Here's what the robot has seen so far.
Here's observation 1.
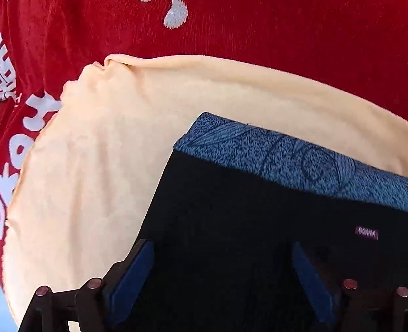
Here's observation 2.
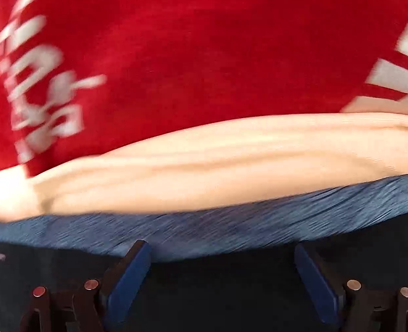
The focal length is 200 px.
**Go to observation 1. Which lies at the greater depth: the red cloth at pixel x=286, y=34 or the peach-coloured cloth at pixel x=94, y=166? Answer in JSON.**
{"value": "peach-coloured cloth"}

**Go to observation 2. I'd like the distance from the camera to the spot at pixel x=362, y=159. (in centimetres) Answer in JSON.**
{"value_cm": 11}

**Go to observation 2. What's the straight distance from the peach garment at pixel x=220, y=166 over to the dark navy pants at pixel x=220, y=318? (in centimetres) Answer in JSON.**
{"value_cm": 9}

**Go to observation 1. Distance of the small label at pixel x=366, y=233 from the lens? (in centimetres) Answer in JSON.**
{"value_cm": 10}

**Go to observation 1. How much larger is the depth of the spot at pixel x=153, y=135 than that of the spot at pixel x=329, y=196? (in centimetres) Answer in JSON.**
{"value_cm": 6}

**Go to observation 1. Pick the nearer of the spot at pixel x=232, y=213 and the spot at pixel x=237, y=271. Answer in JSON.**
{"value": "spot at pixel x=237, y=271"}

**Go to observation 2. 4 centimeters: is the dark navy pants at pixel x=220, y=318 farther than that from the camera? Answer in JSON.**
{"value": true}

